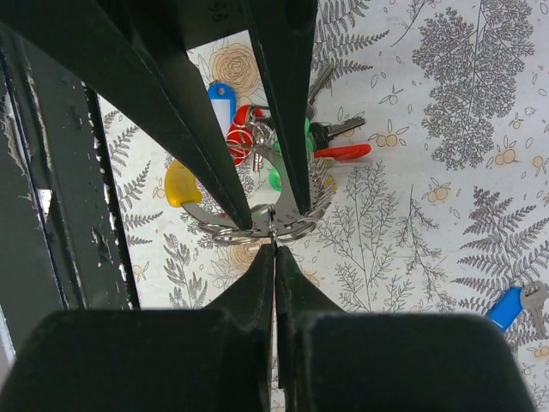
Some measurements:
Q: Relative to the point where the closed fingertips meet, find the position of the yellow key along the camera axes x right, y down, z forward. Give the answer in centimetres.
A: (-4.6, -3.2, 1.1)
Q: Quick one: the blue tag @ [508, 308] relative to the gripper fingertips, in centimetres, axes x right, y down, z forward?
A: (20.0, 6.7, 13.7)
